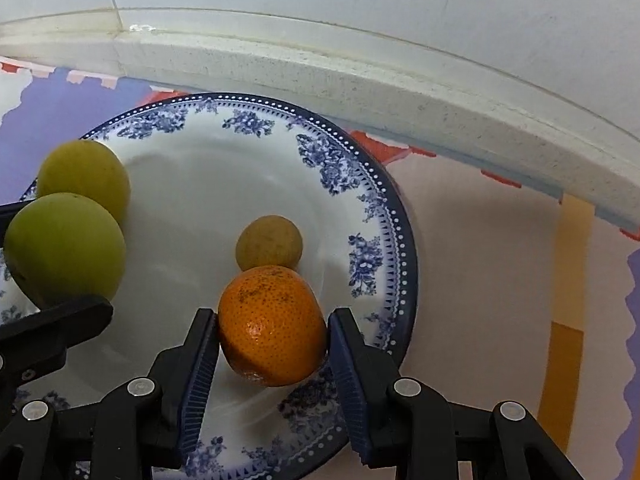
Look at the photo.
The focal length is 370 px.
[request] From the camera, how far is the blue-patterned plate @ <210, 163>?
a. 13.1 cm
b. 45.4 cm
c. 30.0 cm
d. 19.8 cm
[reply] d
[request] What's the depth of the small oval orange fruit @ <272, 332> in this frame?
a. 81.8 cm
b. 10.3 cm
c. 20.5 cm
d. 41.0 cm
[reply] b
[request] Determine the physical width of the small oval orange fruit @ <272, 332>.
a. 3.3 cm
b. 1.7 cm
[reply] a
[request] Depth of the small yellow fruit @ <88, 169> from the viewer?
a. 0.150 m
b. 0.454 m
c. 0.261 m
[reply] a
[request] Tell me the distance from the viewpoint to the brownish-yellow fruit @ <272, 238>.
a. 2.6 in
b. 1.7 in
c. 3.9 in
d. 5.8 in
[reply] d
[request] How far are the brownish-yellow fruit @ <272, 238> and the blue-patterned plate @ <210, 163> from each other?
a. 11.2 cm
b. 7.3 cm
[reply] b
